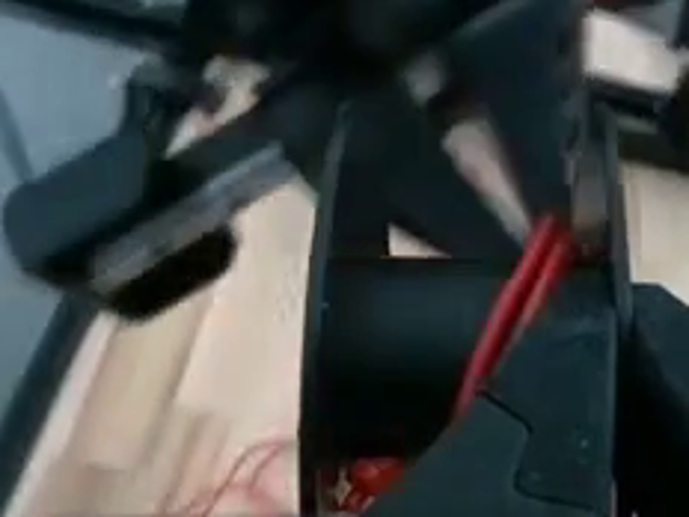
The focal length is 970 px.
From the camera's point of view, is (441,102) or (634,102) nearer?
(441,102)

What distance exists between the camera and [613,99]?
71.2 centimetres

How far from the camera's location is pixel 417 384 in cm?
10.9

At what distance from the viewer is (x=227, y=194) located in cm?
22.4

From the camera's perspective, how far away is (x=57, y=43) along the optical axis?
176.0cm

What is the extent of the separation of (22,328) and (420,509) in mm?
1410

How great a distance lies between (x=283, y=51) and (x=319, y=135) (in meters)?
0.02

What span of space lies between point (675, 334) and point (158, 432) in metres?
0.45

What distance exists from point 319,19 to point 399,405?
0.11 metres

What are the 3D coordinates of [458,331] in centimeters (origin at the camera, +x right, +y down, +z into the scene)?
(1.3, 0.8, 10.9)

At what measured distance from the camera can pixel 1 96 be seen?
1660 millimetres

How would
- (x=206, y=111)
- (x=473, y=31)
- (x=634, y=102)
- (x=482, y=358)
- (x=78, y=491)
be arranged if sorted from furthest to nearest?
(x=634, y=102) > (x=206, y=111) > (x=78, y=491) > (x=473, y=31) > (x=482, y=358)

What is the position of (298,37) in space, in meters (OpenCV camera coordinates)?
(-0.009, -0.047, 0.205)

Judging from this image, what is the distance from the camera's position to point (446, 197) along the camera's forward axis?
0.649 feet

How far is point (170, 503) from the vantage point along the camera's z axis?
486mm

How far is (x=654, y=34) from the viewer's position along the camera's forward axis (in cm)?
80.3
